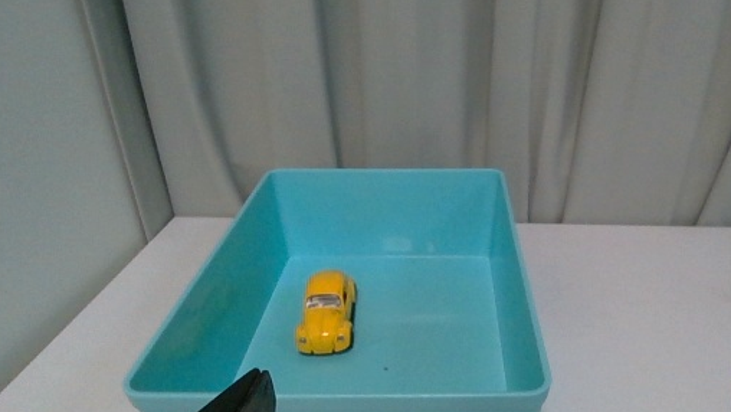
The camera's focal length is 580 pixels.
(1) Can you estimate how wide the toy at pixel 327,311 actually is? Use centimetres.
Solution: 4.2 centimetres
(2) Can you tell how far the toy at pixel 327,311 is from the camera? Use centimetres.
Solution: 47.6 centimetres
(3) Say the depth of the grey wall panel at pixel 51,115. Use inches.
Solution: 19.8 inches
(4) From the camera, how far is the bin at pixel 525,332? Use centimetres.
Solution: 36.3 centimetres
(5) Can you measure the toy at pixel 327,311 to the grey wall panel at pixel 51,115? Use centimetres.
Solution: 30.4 centimetres
